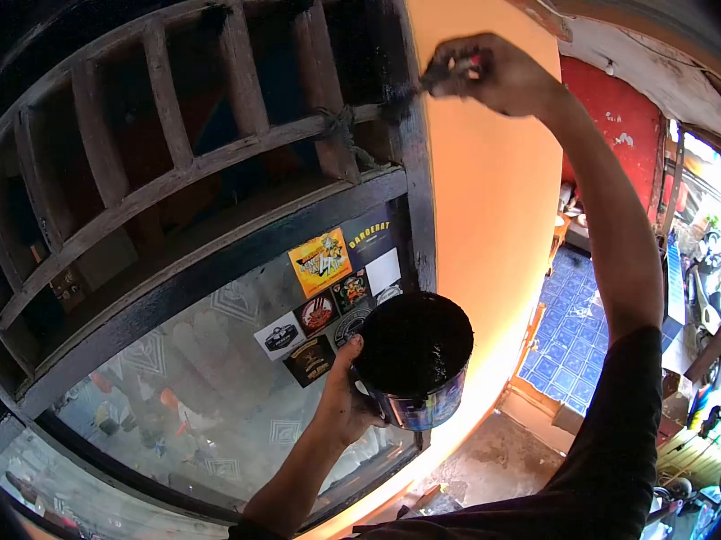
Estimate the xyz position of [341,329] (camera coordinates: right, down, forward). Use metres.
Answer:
(-0.028, 0.088, 0.406)

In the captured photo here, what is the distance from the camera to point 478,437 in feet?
4.677

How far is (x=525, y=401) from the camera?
4.423ft

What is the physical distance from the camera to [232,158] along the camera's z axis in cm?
21.1

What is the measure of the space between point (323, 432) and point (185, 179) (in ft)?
0.970

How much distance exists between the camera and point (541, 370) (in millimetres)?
1725

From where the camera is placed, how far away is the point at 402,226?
39.0cm

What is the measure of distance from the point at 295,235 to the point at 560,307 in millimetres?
2747

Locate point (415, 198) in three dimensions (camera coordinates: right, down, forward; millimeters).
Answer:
(74, -97, 362)

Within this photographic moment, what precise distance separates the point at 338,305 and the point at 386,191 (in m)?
0.169

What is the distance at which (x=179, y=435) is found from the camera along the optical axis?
1487mm

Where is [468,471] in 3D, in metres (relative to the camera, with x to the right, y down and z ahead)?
(0.680, 1.281, 1.317)

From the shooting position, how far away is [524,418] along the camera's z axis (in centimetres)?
138.5

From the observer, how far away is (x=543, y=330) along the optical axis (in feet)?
6.539

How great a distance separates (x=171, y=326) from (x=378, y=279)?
0.312 metres

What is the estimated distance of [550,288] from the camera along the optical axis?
2.337 m
